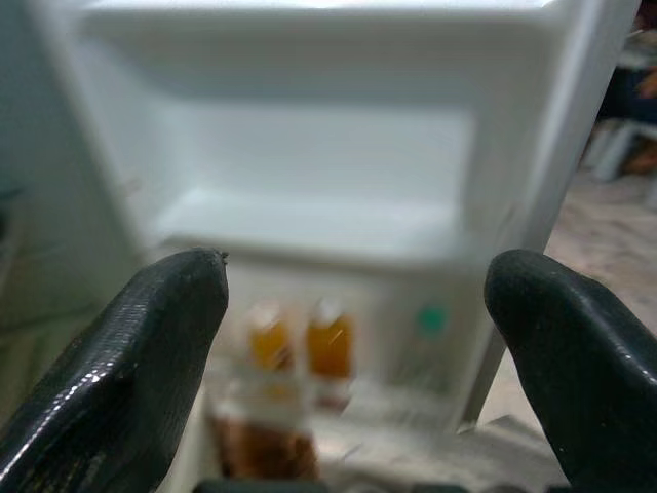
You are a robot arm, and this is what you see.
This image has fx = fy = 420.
Q: How far away from the viewer does the spot at pixel (214, 288) sit?
(A) 25 mm (B) 87 mm (C) 14 mm (D) 47 mm
A: (B)
Q: how far the spot at pixel (214, 288) from the spot at pixel (479, 161)
(A) 534 mm (B) 294 mm
A: (B)
Q: Let me know the depth of the spot at pixel (472, 159).
(A) 1355 mm (B) 338 mm (C) 853 mm (D) 537 mm
A: (B)
Q: What's the range from the camera to the spot at pixel (556, 388)?
(A) 42 mm (B) 77 mm
A: (B)
Q: nearer the camera? the spot at pixel (479, 161) or the spot at pixel (523, 285)
(A) the spot at pixel (479, 161) (B) the spot at pixel (523, 285)
A: (B)
